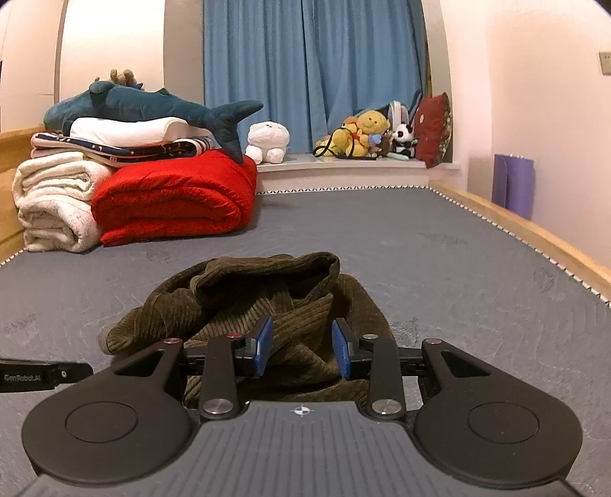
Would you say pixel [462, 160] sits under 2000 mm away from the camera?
Yes.
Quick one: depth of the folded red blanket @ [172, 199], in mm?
Maybe 782 mm.
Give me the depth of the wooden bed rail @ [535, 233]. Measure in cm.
58.1 cm.
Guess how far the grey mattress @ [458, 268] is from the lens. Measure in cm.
55.1 cm from the camera.
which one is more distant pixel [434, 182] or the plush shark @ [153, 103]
That would be pixel [434, 182].
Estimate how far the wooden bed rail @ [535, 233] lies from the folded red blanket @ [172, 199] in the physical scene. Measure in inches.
The distance is about 41.1 in.
